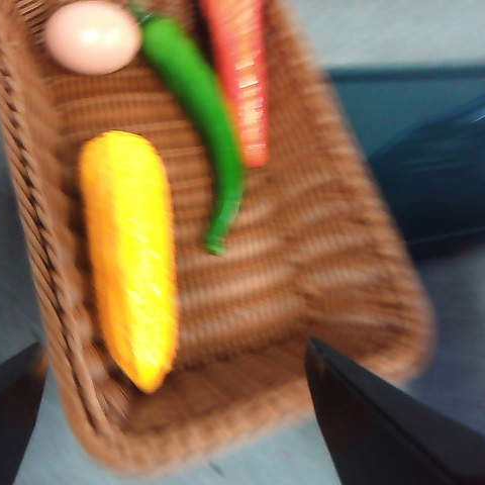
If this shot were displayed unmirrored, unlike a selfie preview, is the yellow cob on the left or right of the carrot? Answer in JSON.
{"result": "left"}
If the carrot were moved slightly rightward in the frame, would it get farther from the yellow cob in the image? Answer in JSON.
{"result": "yes"}
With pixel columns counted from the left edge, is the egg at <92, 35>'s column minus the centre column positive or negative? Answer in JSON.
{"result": "negative"}
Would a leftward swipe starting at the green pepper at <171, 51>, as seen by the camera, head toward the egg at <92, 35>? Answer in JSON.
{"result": "yes"}
